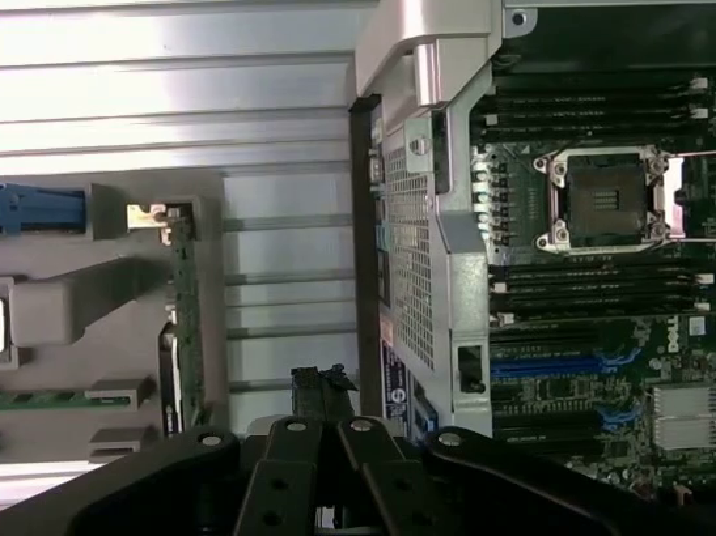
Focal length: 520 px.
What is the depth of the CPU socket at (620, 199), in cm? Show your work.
True span ~ 8.8 cm
Opposite edges: (549, 201), (673, 198)
Span in pixels = sqrt((673 - 549)**2 + (201 - 198)**2) = 124 px
Depth = focal length * true span / span in pixels = 520 * 8.8 / 124 = 36.9 cm
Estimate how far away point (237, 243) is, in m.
0.379
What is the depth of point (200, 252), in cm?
36.9
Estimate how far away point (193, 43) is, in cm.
37.3
